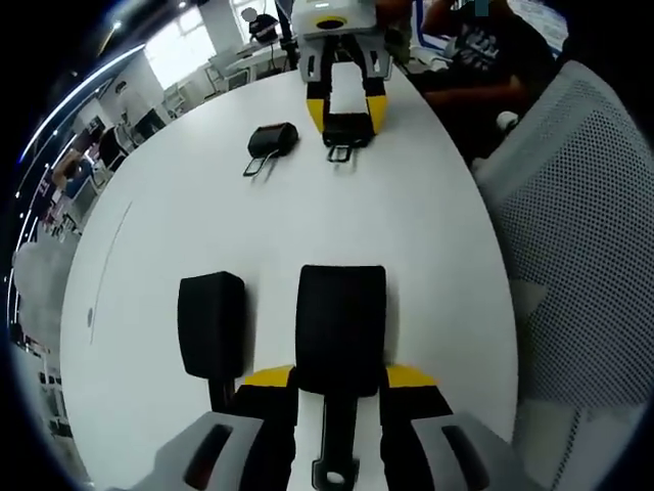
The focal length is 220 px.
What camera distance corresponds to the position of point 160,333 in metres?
0.151

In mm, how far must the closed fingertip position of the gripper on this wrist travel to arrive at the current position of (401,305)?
53

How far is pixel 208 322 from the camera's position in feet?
0.392

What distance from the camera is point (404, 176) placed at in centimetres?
18.2

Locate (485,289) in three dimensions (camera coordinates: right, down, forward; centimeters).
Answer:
(10.8, 2.1, 13.0)

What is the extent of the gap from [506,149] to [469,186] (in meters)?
0.057

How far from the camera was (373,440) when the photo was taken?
10.2cm

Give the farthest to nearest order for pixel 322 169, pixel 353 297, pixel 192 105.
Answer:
pixel 192 105
pixel 322 169
pixel 353 297

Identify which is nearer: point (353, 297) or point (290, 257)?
point (353, 297)

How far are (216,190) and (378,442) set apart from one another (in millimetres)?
283

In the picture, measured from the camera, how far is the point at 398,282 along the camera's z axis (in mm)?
143

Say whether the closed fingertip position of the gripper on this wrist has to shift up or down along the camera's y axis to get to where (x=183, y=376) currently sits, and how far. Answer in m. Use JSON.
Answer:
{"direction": "down", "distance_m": 0.041}

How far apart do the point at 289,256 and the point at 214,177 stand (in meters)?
0.171

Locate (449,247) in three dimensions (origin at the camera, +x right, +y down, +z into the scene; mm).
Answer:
(84, -11, 148)

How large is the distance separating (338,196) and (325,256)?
57mm

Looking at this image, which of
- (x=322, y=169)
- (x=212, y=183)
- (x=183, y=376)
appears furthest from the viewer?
(x=212, y=183)

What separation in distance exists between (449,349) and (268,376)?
110 mm

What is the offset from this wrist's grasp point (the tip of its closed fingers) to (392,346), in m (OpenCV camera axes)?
(0.031, -0.005, 0.011)

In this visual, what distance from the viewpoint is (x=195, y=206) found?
0.212m

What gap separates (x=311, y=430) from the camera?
10.9cm

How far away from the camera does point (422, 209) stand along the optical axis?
0.165 metres

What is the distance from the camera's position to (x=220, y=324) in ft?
0.393

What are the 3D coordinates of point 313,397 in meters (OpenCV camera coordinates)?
(-0.016, 0.087, 0.119)

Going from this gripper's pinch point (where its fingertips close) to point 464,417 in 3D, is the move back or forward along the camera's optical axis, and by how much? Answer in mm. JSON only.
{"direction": "back", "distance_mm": 67}

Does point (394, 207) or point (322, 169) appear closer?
point (394, 207)

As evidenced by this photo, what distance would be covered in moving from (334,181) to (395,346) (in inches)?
5.79

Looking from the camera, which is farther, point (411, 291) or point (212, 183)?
point (212, 183)
